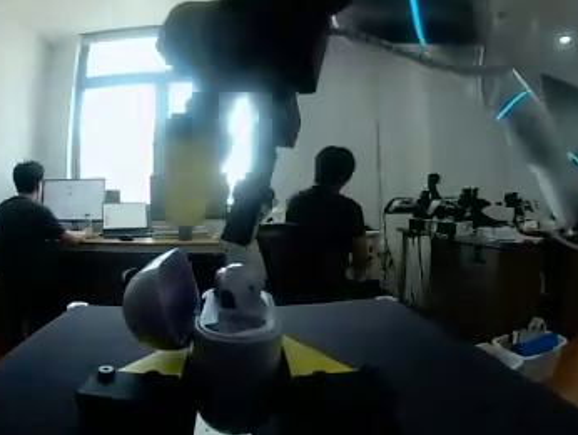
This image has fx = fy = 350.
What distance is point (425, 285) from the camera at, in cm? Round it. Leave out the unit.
229
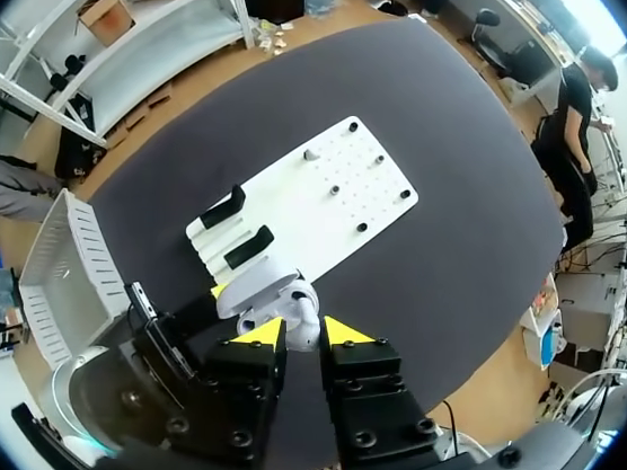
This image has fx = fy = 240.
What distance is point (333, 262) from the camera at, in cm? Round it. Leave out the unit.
31
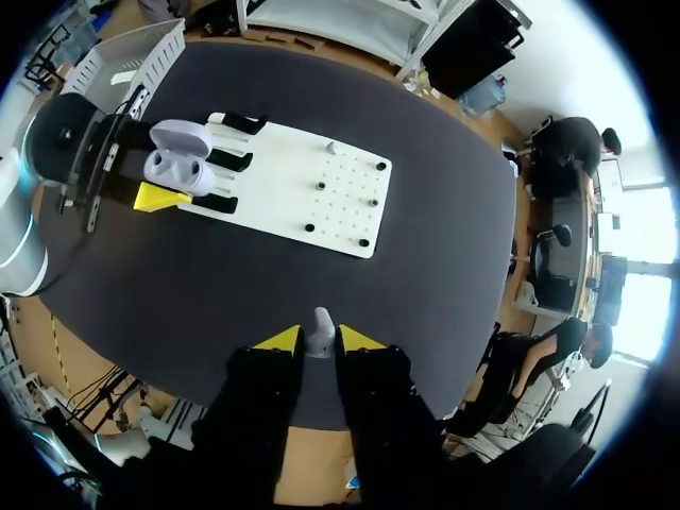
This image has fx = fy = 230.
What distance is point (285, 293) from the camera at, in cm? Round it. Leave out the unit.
31
